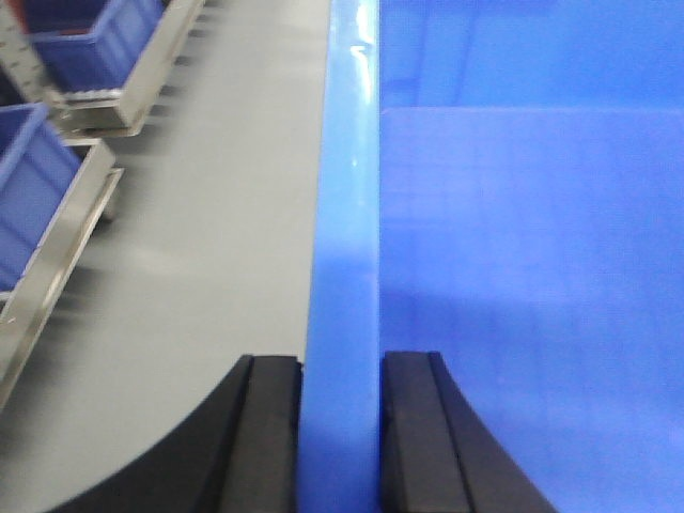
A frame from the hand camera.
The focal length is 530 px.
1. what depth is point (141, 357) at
Maybe 121.3 centimeters.
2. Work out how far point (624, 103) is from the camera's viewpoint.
It's about 33.5 centimeters away.
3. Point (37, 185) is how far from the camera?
The depth is 119.0 centimeters.
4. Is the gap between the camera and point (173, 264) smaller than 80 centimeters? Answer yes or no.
No.
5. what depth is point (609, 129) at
33.4 centimeters, roughly.
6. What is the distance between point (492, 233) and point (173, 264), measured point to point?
roughly 113.1 centimeters
